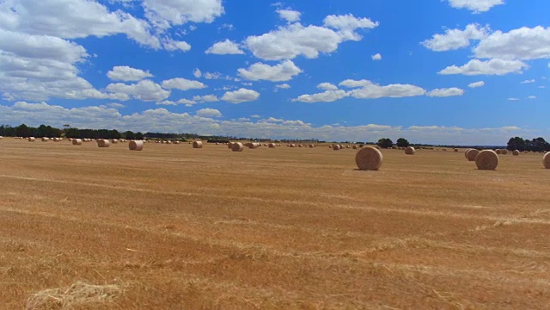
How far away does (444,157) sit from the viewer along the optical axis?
192 feet

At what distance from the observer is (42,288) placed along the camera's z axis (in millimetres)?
5934

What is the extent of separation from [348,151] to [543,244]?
62.3 m

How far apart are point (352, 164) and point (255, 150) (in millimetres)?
31529

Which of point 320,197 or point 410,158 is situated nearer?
point 320,197

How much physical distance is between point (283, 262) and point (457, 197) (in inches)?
395

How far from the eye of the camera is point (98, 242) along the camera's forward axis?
27.0ft

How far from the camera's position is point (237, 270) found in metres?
6.90

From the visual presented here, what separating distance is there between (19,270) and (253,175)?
15554 millimetres

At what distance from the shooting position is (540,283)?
21.4 feet

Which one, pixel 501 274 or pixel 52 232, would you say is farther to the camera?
pixel 52 232

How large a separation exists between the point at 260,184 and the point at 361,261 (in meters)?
10.6

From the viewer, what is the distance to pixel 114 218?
10.5m

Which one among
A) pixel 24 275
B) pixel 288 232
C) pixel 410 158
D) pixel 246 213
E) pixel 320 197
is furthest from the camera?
pixel 410 158

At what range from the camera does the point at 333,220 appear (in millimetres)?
10914

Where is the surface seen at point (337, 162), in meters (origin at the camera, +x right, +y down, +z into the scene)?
(4.80, 0.56, 37.06)

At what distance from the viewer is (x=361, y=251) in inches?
317

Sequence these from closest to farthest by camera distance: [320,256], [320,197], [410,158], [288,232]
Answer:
[320,256] → [288,232] → [320,197] → [410,158]

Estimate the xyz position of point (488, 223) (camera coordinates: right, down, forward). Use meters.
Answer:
(4.85, 1.55, 10.93)

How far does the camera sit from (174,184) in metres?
17.3

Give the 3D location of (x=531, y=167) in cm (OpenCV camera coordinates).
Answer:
(1939, 94, 3634)

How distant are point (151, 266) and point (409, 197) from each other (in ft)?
33.6

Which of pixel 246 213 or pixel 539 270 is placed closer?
pixel 539 270
